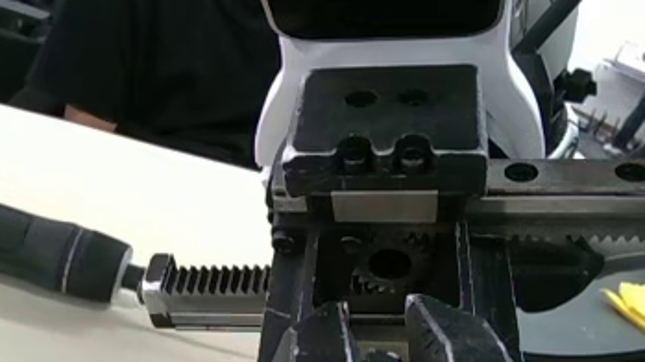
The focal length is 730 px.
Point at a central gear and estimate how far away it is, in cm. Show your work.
Position in the image: (396, 257)
Edge pixels: (357, 262), (431, 262)
Apparent span = 431 - 357 = 74 px
Real span ≈ 1.4 cm
Depth = focal length * real span / apparent span = 730 * 1.4 / 74 = 13.8 cm
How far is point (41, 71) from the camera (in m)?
0.93
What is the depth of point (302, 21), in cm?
13.5
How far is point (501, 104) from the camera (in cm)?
14.7
